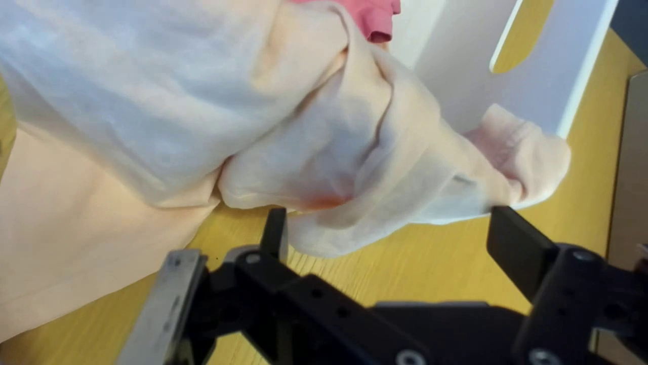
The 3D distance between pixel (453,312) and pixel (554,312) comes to 21 millimeters.
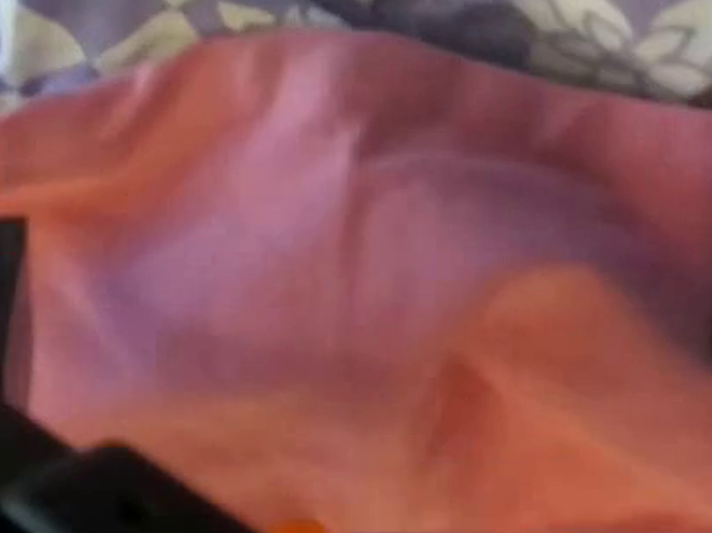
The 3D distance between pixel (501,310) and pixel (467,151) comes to 21 millimeters.
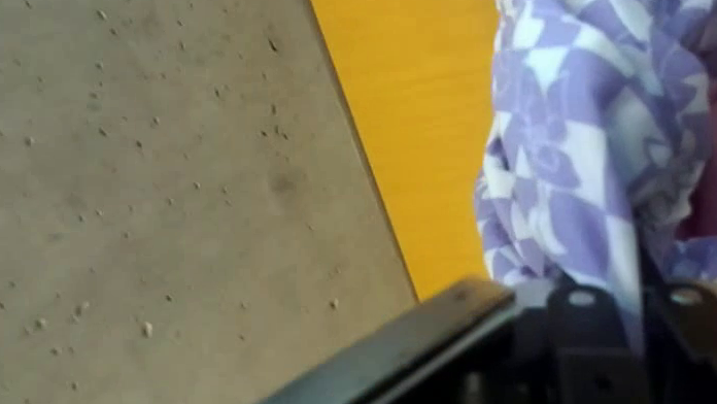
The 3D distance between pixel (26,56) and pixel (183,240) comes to 141 millimeters.
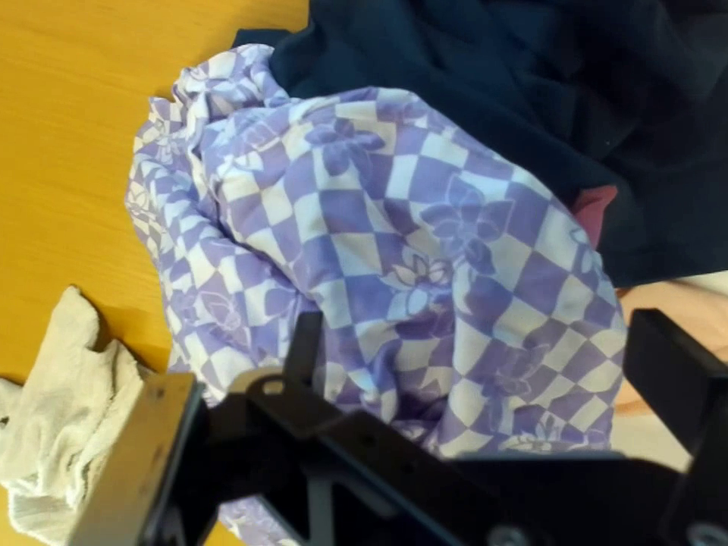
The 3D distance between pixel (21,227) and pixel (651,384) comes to 487 millimeters.
